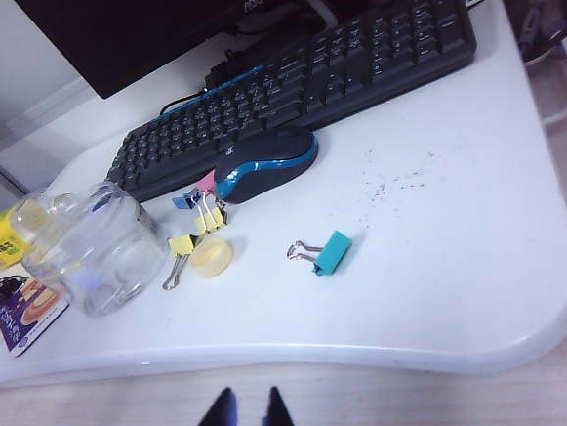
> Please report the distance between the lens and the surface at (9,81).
79.0 centimetres.
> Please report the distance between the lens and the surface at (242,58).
57.1 centimetres.
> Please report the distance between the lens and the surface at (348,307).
24.0 centimetres.
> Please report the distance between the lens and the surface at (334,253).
26.1 centimetres.
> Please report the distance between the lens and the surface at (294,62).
46.8 centimetres.
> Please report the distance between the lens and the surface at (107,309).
37.6 centimetres.
